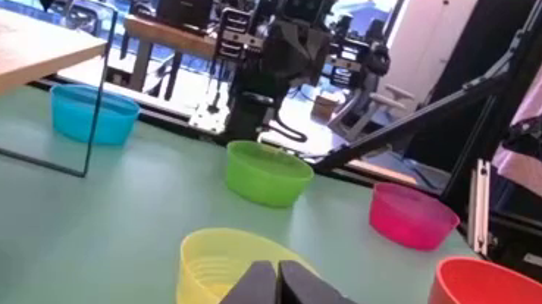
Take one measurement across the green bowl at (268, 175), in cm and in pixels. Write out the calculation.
True size: about 10.3 cm
Edges: (228, 162), (305, 188)
Apparent size = sqrt((305 - 228)^2 + (188 - 162)^2) = 81 px
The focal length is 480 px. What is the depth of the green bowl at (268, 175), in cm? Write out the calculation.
Distance = focal length * true size / apparent size = 480 * 10.3 / 81 = 61.0 cm
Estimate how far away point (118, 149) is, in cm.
61.6
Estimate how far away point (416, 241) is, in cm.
60.9
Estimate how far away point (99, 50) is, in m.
0.446
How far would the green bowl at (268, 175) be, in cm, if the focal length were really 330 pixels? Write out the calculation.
Distance = focal length * true size / apparent size = 330 * 10.3 / 81 = 42.0 cm
